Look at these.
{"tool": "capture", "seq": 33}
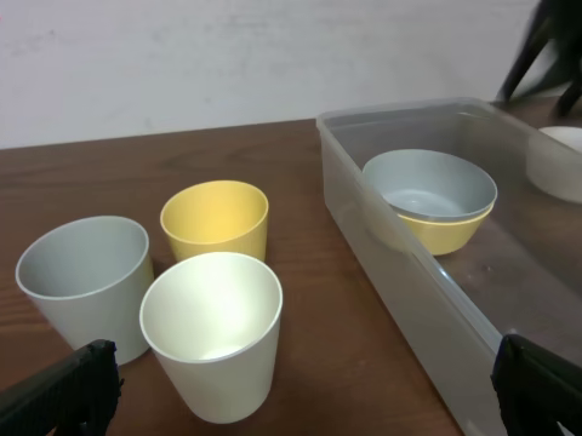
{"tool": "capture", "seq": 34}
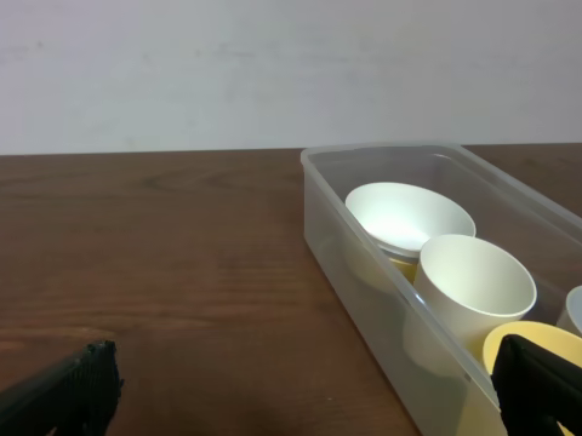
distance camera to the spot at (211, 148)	0.594 m
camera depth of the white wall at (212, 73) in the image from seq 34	0.535 m
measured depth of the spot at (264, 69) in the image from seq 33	0.554 m
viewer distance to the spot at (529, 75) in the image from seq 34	0.639 m
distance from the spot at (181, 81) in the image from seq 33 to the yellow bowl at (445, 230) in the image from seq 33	0.405 m
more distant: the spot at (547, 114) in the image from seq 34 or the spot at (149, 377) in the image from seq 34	The spot at (547, 114) in the image from seq 34
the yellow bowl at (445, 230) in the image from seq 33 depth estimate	0.319 m
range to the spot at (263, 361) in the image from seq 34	0.294 m
